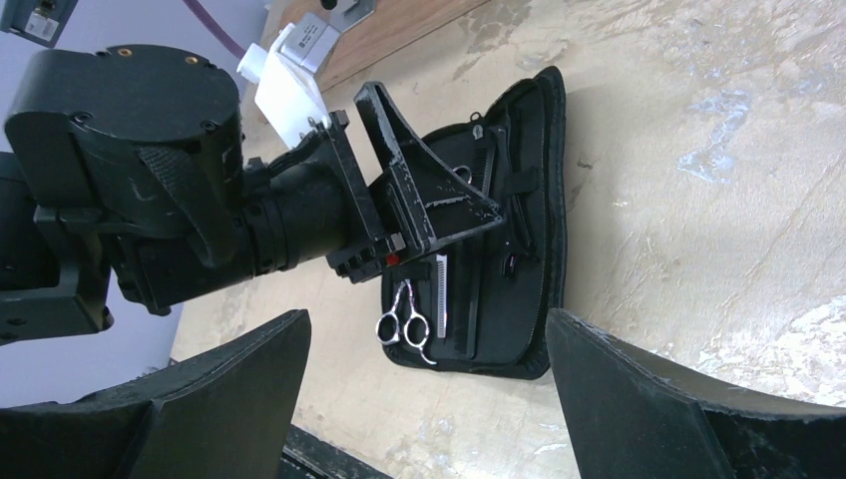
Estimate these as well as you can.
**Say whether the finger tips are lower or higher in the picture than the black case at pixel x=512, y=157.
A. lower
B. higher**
A

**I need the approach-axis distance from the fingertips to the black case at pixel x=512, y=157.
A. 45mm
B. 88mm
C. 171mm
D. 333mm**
C

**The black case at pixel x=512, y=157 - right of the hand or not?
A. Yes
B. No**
A

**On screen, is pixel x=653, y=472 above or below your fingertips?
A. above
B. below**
B

